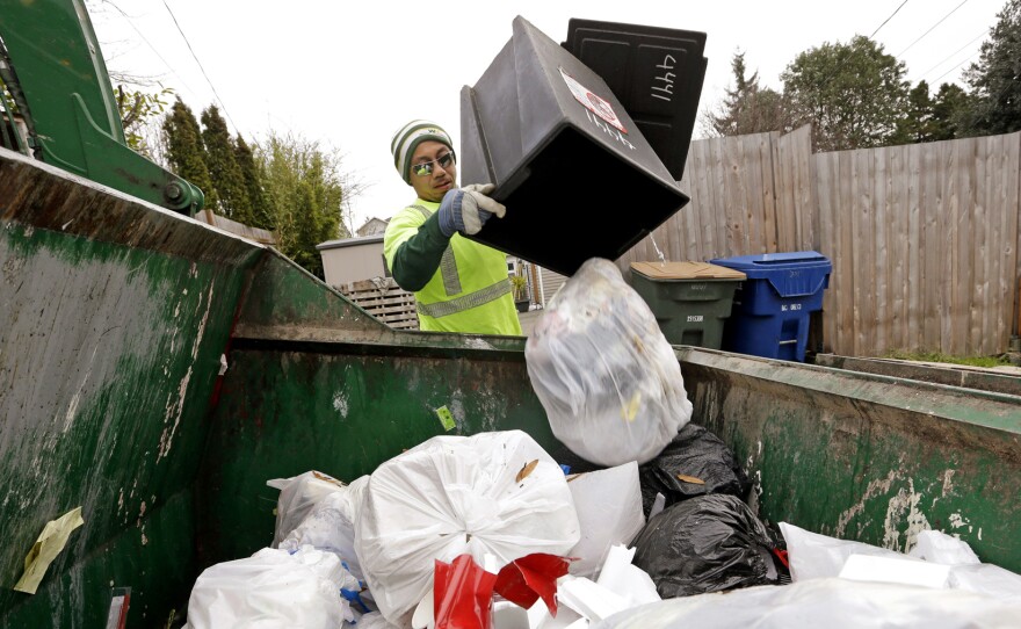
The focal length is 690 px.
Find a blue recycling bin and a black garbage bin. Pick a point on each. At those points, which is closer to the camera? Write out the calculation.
Blue recycling bin: pixel (775, 303), depth ≈ 404.7 cm
Black garbage bin: pixel (559, 158), depth ≈ 184.8 cm
Compare the depths: 184.8 < 404.7
Answer: black garbage bin
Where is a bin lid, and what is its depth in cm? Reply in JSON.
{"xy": [647, 78], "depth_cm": 196.9}
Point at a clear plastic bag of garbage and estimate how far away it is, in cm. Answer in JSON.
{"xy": [606, 369], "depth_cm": 167.4}
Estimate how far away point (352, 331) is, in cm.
196.1
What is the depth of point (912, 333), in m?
5.09
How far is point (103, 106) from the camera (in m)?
1.54
